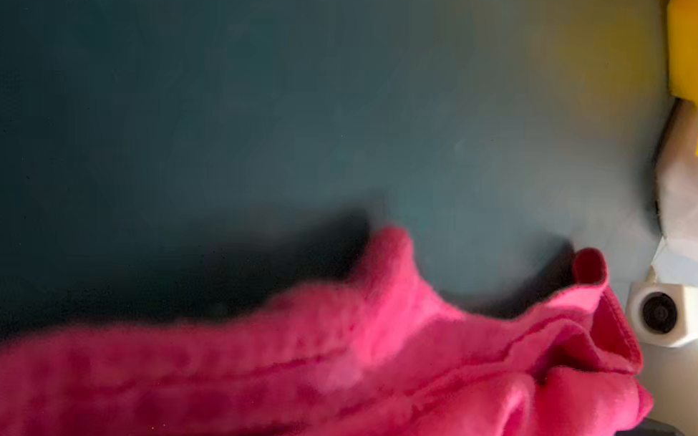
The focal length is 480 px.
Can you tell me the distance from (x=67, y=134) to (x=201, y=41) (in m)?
0.011

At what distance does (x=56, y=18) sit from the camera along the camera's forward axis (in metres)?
0.037

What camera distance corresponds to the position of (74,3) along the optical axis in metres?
0.037

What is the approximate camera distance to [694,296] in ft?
0.738

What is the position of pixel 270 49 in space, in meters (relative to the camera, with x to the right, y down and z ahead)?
(-0.006, -0.013, 0.043)

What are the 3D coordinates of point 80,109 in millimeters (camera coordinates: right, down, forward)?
(-19, -7, 37)

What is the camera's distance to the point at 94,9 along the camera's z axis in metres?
0.036

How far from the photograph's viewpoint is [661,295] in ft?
0.762

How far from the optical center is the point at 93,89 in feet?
0.123

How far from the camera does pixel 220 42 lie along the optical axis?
40 millimetres

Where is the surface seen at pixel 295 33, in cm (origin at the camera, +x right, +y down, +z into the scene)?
(-0.4, -1.5, 4.4)

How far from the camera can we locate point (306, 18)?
4.4 centimetres

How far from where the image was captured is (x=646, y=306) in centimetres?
23.7
